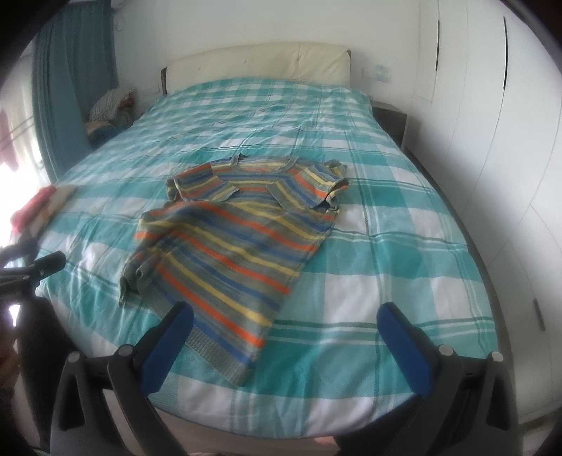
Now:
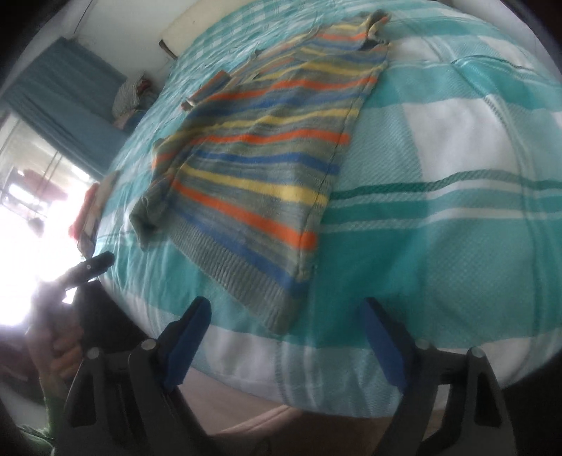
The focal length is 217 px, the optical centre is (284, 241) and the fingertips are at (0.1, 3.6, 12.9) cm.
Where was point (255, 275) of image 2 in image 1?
[225, 353]
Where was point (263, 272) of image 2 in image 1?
[230, 353]
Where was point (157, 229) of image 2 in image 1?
[137, 295]
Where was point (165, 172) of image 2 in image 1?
[149, 248]
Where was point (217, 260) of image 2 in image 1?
[198, 338]
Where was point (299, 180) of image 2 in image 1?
[259, 310]
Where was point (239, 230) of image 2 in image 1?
[216, 325]
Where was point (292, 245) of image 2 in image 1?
[250, 343]
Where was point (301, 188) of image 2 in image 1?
[260, 316]
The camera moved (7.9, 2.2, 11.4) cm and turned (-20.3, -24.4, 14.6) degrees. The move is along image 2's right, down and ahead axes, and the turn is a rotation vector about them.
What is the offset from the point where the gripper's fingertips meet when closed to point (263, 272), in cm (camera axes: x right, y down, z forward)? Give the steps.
In image 1: (230, 353)
Lens distortion: significant, but it mostly cancels in the depth
Without the rotation = (230, 353) rotated by (20.3, 24.4, -14.6) degrees = (343, 265)
Parallax in x = 343 - 263 = 80 px
Pixels from centre = 343 - 284 = 59 px
Depth = (focal length * move right - pixels from centre * move ahead) / parallax = (217 * 7.9 - 59 * 11.4) / 80 = (1714.3 - 672.6) / 80 = 1041.7 / 80 = 13.0 cm
Right of the camera = (x - centre x) * depth / focal length = (263 - 284) * 13.0 / 217 = -1.3 cm
Down from the camera = (y - centre y) * depth / focal length = (272 - 241) * 13.0 / 217 = 1.9 cm
From the fingertips = (right, down, depth) - fingertips = (-1.3, 1.9, 13.0) - (0.1, 3.6, 12.9) = (-1.4, -1.7, 0.1) cm
Between the fingers? maybe
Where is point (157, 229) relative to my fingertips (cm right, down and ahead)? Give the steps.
In image 1: (137, 295)
Lens distortion: too large to triangulate
Depth by eye: about 23.8 cm
Right of the camera: about -15.8 cm
Down from the camera: about -1.5 cm
From the fingertips = (right, down, depth) - fingertips = (-15.8, -1.5, 23.8) - (0.1, 3.6, 12.9) = (-15.9, -5.1, 10.9) cm
Between the fingers? no
